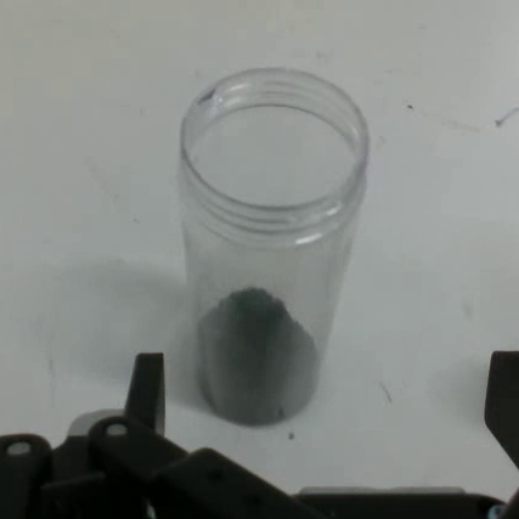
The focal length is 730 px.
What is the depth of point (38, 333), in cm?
40.6
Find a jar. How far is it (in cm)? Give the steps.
Location: (271, 173)
Opposite edges: (185, 246), (350, 246)
Size in the image = 350 - 185 = 165 px
Actual size ≈ 5.8 cm
Distance from the camera = focal length × actual size / size in the image = 730 × 5.8 / 165 = 25.7 cm
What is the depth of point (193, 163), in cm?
23.2
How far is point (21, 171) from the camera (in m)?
0.467
